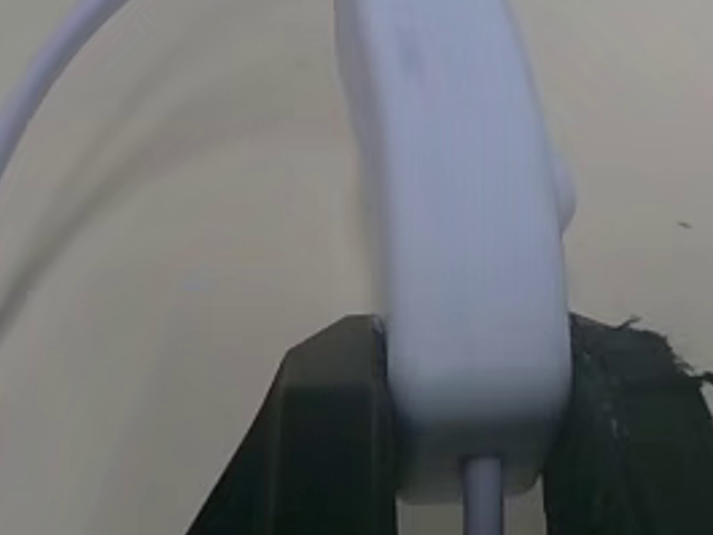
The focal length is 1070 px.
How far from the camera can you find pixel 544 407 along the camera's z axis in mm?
79

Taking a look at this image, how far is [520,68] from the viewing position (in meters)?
0.09

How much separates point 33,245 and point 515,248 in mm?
98

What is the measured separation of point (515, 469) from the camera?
8.5cm

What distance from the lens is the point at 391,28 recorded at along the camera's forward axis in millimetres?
93

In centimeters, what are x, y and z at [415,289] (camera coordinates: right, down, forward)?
(0.4, 0.2, 8.1)

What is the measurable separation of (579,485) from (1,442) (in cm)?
9.0

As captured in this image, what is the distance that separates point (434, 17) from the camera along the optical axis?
9.4cm

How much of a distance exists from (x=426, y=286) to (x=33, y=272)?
0.09 meters

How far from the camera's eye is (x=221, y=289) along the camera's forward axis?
0.14 metres

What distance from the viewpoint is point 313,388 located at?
0.08 metres

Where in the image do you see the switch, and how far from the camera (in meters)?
(447, 181), 0.084 meters

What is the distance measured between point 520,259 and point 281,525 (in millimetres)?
28

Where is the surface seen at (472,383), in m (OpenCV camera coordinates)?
(0.009, 0.009, 0.078)

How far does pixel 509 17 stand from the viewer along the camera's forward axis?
0.10 metres
